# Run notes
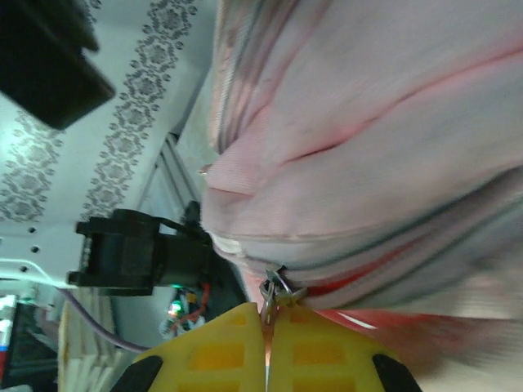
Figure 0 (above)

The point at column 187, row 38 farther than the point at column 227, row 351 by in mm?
The offset in depth of the point at column 187, row 38 relative to the point at column 227, row 351 is 480mm.

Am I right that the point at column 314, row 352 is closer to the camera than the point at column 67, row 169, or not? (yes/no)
Yes.

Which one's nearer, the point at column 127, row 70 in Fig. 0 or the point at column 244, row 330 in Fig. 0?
When the point at column 127, row 70 in Fig. 0 and the point at column 244, row 330 in Fig. 0 are compared by distance to the camera, the closer is the point at column 244, row 330 in Fig. 0.

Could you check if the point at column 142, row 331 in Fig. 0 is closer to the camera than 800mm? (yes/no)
Yes.

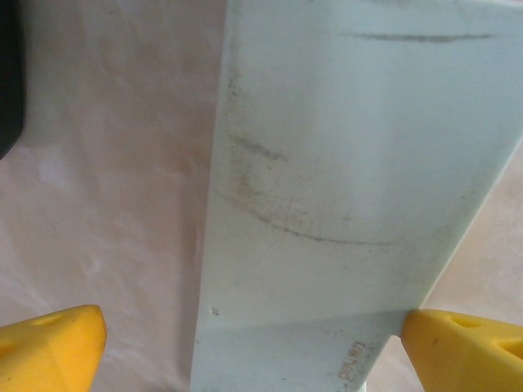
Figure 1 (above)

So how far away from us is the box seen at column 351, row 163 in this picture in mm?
The range from the camera to the box seen at column 351, row 163 is 84mm.

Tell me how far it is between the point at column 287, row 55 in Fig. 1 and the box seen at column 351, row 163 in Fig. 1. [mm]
As the crow flies, the point at column 287, row 55 in Fig. 1 to the box seen at column 351, row 163 in Fig. 1 is 31mm.

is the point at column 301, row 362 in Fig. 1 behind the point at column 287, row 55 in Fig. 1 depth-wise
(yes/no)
Yes.

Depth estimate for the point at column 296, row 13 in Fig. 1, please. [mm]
The estimated depth of the point at column 296, row 13 in Fig. 1 from the camera is 73mm.

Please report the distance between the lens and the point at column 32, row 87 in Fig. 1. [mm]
The distance between the lens and the point at column 32, row 87 in Fig. 1 is 118mm.

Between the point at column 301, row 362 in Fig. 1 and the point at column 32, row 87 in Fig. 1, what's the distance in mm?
Measured in 3D, the distance from the point at column 301, row 362 in Fig. 1 to the point at column 32, row 87 in Fig. 1 is 143mm.

